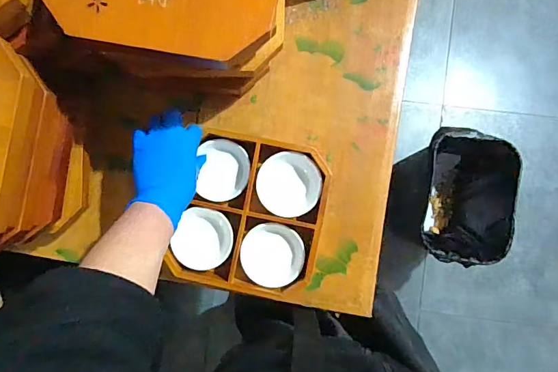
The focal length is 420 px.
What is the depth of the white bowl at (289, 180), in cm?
57.5
